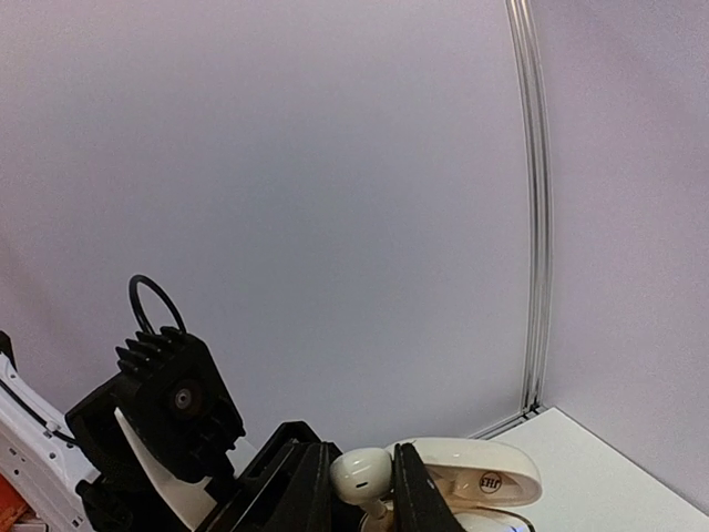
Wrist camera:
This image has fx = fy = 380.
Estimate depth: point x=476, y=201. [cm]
60.0
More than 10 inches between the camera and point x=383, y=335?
Yes.
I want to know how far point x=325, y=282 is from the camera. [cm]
54.2
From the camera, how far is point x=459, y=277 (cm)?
61.9
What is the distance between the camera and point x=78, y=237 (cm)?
41.2
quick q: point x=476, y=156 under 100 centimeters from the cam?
Yes.
